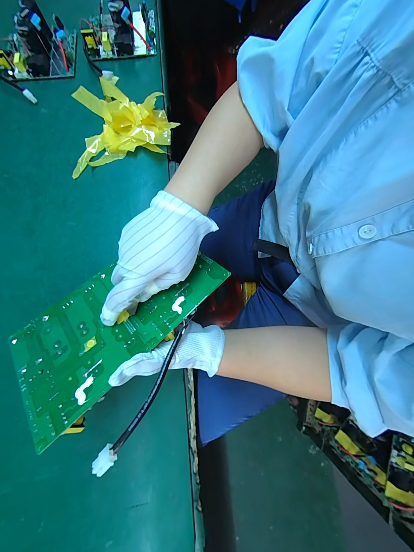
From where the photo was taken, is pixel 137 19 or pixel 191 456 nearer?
pixel 191 456

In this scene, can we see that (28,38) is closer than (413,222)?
No

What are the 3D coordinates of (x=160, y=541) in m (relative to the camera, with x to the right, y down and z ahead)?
(-0.061, 0.323, 0.292)

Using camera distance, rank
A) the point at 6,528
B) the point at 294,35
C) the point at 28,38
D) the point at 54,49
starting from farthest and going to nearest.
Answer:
the point at 54,49
the point at 28,38
the point at 6,528
the point at 294,35

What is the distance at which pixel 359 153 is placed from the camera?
0.198m

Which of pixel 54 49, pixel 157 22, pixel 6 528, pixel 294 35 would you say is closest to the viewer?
pixel 294 35

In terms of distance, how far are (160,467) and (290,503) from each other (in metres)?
1.055

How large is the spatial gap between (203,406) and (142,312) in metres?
0.222

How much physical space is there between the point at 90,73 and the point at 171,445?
0.644m

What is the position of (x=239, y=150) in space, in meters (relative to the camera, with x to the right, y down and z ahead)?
(0.038, -0.158, 0.252)

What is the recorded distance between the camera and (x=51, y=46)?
0.360 m

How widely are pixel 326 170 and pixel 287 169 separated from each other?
0.058 m

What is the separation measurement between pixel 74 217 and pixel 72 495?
0.387 m

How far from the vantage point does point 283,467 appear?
1026 millimetres

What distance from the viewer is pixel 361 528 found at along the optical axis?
1022mm

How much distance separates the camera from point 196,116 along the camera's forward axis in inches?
44.77

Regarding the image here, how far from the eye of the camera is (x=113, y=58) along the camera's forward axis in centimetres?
37.9

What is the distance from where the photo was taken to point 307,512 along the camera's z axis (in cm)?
100.2

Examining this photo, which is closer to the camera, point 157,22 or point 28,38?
point 28,38

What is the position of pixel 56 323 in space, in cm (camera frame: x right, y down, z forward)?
(-18.5, 5.5, 25.2)

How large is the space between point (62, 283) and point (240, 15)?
945mm

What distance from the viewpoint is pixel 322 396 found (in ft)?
0.960

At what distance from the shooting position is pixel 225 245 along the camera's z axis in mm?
497
